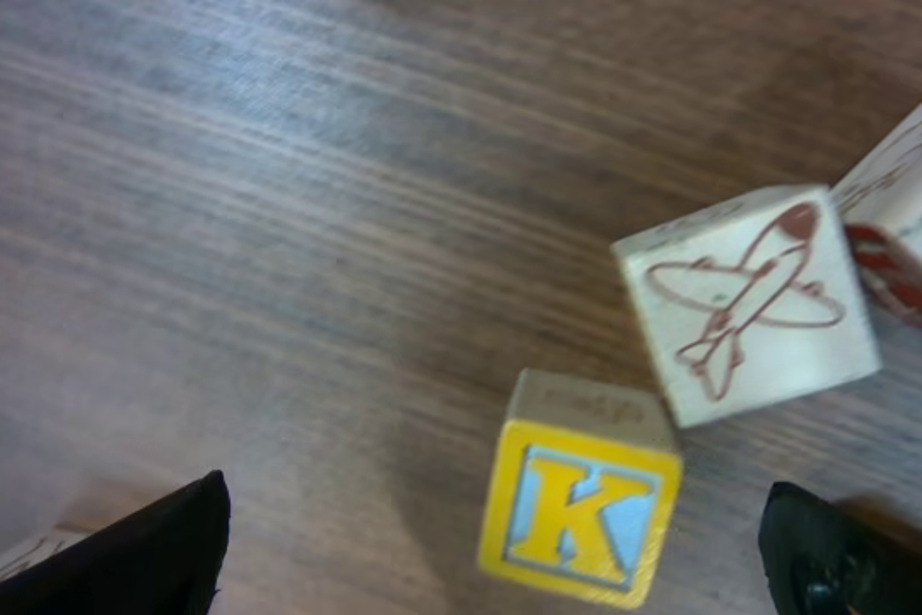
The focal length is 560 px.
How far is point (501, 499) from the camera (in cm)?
9.4
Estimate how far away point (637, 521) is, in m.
0.091
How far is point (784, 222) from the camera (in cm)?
8.0
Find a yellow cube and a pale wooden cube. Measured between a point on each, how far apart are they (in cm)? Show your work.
Yellow cube: at (589, 460), depth ~ 9.0 cm
Pale wooden cube: at (741, 279), depth ~ 8.2 cm
Offset across the image ~ 3.6 cm
Depth offset = 9.0 - 8.2 = 0.8 cm
Straight-line distance = sqrt(offset across the image**2 + depth offset**2) = sqrt(3.6**2 + 0.8**2) = 3.7 cm
